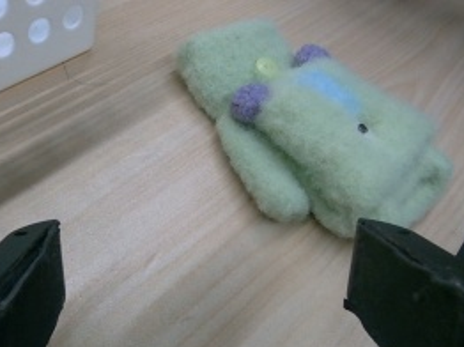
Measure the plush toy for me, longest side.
4.6 in
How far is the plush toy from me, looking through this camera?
5.1 in
